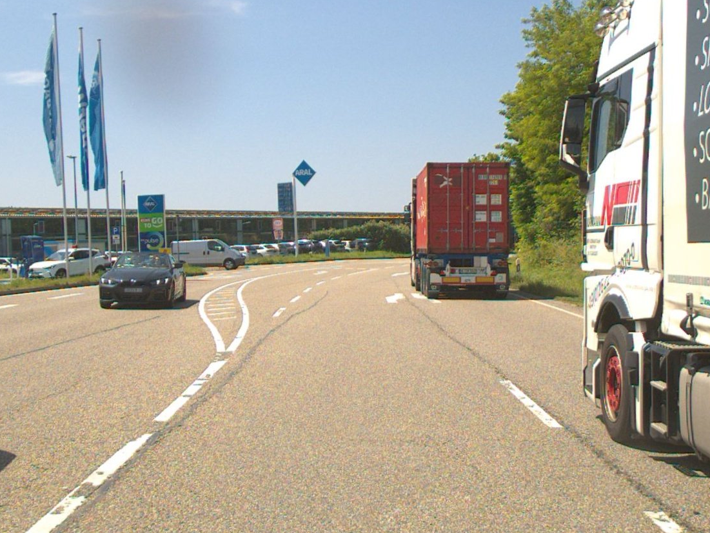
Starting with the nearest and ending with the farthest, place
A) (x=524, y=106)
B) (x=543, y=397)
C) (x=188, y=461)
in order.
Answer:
(x=188, y=461), (x=543, y=397), (x=524, y=106)

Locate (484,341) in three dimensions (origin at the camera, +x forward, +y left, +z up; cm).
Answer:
(1824, -226, -124)

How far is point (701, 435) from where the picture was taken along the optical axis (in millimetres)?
6774

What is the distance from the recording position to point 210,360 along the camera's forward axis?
14.3 m

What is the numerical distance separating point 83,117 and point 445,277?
778 inches

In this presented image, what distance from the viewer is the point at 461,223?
99.4ft

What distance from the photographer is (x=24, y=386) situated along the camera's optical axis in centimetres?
1132

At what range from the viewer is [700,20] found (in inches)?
252

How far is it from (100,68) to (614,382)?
4050cm

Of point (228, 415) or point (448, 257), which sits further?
point (448, 257)

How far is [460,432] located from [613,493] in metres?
2.27

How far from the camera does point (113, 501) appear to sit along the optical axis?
632 centimetres

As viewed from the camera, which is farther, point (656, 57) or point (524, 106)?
point (524, 106)

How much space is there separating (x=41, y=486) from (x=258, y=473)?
1.44 metres

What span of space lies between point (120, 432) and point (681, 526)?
467 centimetres

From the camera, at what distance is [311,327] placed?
67.2 ft

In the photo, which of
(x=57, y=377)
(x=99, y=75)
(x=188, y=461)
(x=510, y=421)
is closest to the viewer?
(x=188, y=461)

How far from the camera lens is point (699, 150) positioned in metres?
6.47

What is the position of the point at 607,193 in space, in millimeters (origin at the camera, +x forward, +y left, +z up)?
(9012, -2185, 596)

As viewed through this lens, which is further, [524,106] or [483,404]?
[524,106]

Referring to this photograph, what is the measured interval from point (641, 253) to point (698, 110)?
5.51 ft

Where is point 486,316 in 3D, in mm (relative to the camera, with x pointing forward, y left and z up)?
(24672, -3108, -1121)

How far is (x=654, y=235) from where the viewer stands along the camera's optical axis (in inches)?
299
